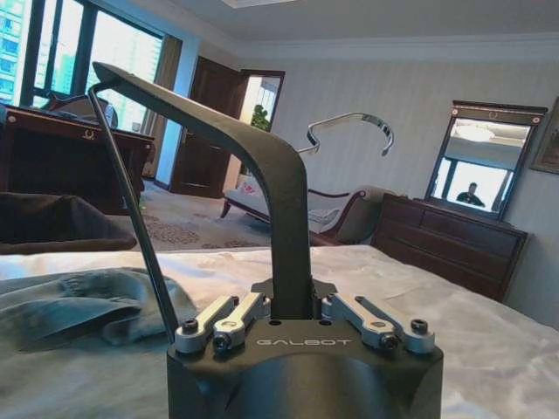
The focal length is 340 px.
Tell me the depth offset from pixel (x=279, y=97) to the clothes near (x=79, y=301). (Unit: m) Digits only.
-4.2
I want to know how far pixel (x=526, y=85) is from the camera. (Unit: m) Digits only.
2.9
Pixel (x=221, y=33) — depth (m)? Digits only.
5.0
